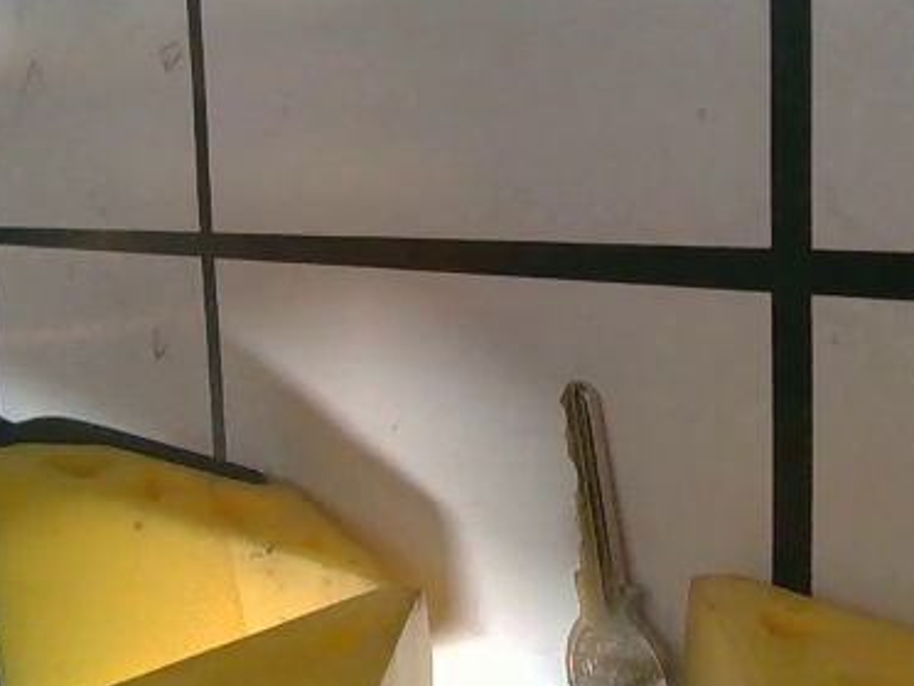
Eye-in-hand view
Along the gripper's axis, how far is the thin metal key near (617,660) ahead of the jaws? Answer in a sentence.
The approach-axis offset between the TCP and the thin metal key near (617,660) is 0.5cm.
